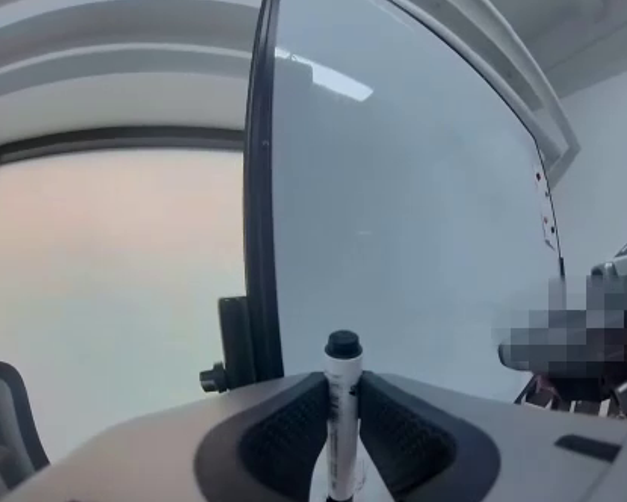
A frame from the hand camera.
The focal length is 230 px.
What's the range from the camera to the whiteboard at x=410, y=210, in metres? Approximately 0.239 metres.
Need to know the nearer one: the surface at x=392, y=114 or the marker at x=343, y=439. The marker at x=343, y=439 is in front.
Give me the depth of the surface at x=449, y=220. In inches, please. Its depth is about 10.8 inches.
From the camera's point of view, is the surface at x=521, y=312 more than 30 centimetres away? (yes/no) yes
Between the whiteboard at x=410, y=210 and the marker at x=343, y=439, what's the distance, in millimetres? The distance is about 223 millimetres.
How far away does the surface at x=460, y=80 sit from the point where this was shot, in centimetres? It's 39.7 centimetres away.
